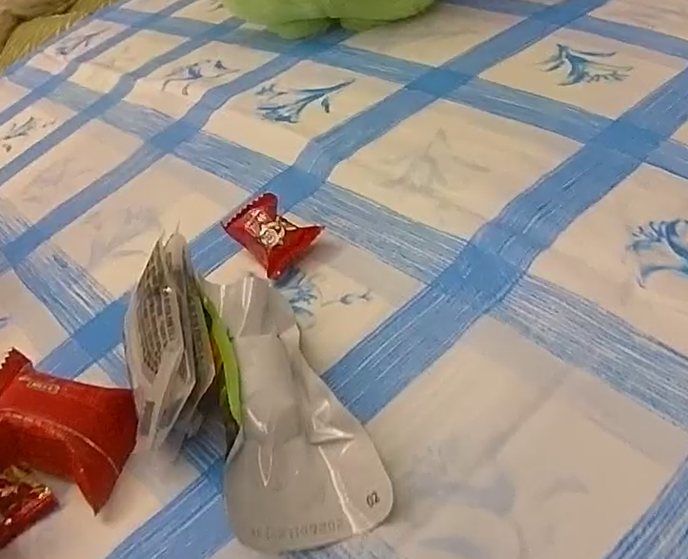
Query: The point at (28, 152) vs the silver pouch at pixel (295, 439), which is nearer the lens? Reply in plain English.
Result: Should be the silver pouch at pixel (295, 439).
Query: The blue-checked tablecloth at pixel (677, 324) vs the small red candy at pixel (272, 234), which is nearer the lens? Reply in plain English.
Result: Should be the blue-checked tablecloth.
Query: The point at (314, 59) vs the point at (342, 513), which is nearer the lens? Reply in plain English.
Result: Should be the point at (342, 513).
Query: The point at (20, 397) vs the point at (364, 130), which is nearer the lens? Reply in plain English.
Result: Should be the point at (20, 397).
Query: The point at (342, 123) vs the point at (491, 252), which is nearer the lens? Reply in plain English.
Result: Should be the point at (491, 252).
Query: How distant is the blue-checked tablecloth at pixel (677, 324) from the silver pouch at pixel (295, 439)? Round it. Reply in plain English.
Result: Close to 13 centimeters.
